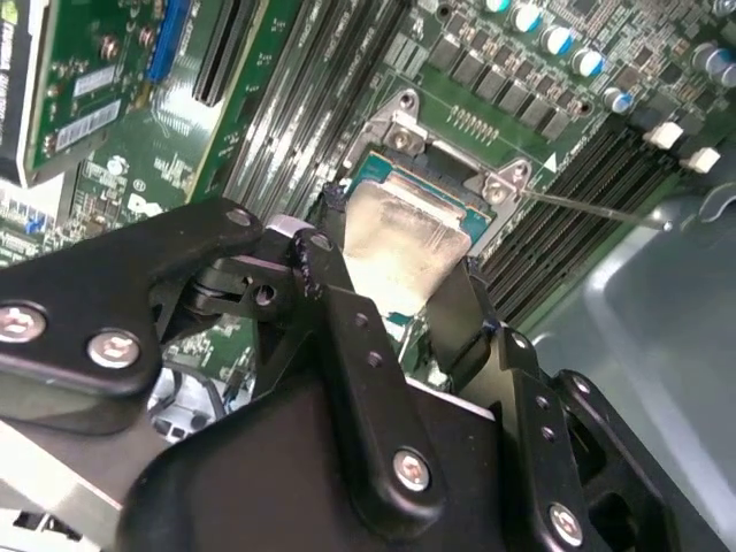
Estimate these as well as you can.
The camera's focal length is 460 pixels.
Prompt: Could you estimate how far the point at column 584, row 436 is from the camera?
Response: 10.2 centimetres

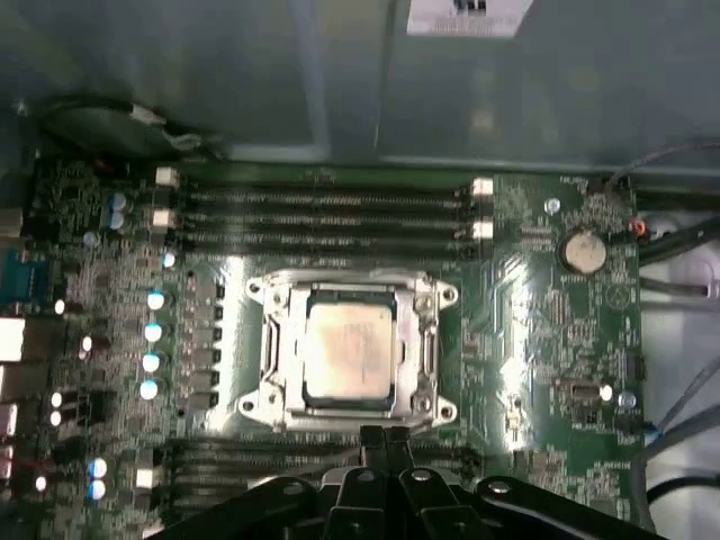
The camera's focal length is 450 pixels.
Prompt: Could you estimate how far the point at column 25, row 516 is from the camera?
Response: 20.3 centimetres

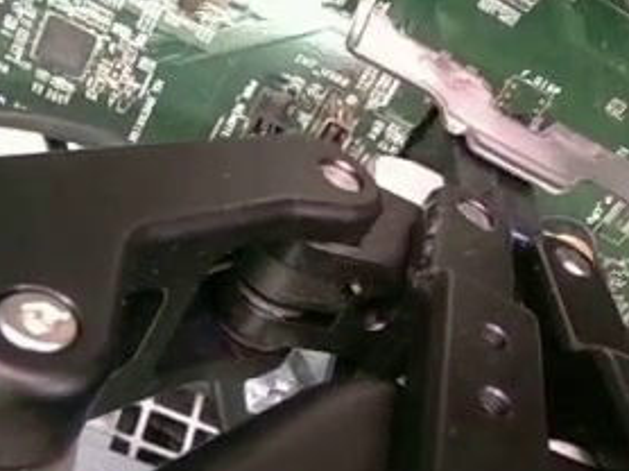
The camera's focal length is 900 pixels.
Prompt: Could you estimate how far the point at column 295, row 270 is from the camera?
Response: 10.9 centimetres

